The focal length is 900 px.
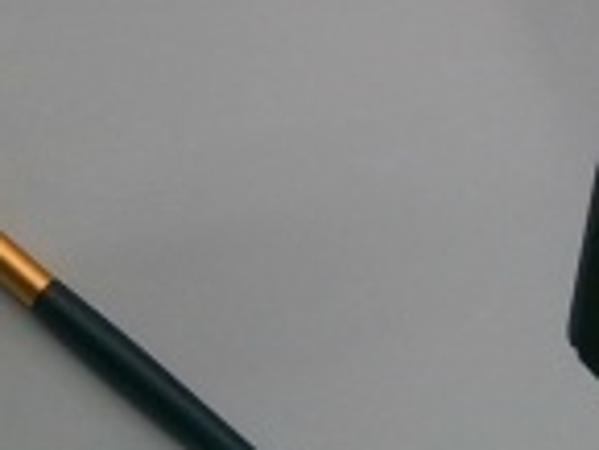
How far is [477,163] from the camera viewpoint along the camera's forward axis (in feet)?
0.73

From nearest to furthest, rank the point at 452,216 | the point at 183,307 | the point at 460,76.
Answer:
the point at 183,307 < the point at 452,216 < the point at 460,76

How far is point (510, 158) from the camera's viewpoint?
226mm

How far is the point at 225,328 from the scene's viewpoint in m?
0.18

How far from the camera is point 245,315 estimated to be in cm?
18.3

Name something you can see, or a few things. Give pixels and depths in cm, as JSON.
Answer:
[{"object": "brush", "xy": [167, 402], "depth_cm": 16.4}]

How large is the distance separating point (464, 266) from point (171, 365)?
7.1 centimetres

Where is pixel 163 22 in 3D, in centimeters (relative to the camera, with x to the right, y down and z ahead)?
(-3.3, -4.8, 21.0)

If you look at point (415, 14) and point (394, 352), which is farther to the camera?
point (415, 14)

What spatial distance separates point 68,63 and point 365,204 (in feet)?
0.24

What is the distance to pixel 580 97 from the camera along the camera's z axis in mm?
243

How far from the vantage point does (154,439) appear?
0.17 meters

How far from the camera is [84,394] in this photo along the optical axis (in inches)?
6.47

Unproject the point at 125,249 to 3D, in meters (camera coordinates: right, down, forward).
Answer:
(-0.036, 0.005, 0.181)

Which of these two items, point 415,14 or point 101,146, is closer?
point 101,146

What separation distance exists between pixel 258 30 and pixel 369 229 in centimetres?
5.6

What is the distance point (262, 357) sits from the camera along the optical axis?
181 mm
